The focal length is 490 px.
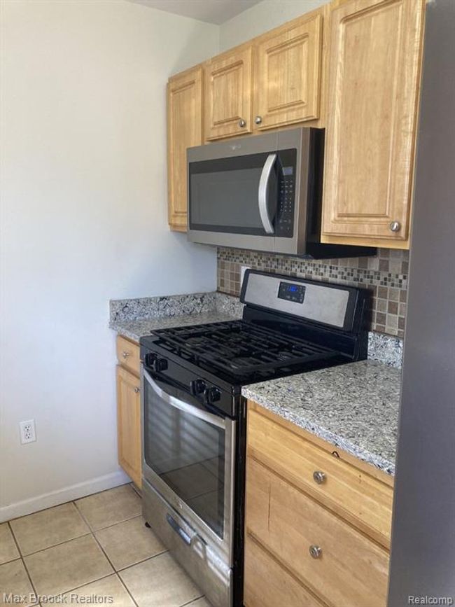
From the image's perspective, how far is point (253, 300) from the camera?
7.86 feet

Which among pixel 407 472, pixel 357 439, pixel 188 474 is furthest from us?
pixel 188 474

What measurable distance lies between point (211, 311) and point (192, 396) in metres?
1.06

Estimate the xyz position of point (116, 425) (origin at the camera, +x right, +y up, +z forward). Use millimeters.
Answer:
(-587, -645, 2613)

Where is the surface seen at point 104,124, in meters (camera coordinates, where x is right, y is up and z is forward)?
(-0.58, 0.85, 2.35)

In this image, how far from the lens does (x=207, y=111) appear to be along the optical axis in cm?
218

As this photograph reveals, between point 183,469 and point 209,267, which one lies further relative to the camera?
point 209,267

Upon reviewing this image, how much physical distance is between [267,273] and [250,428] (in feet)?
3.08

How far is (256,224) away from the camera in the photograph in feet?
6.23

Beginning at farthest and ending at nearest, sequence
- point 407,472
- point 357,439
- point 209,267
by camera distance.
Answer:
point 209,267, point 357,439, point 407,472

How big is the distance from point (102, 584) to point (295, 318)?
1.33m

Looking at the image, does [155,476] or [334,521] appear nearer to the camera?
[334,521]

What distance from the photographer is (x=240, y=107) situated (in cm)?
198

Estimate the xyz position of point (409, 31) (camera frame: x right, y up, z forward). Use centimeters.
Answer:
(49, 74, 134)

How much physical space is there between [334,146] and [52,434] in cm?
187

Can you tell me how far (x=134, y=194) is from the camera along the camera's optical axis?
2486mm

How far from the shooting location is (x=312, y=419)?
4.42ft

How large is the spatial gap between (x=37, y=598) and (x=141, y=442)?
0.71m

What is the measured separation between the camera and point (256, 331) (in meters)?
2.28

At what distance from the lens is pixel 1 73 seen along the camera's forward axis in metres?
2.07

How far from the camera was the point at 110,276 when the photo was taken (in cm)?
248

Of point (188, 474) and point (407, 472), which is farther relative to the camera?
point (188, 474)

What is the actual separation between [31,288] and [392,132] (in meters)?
1.67
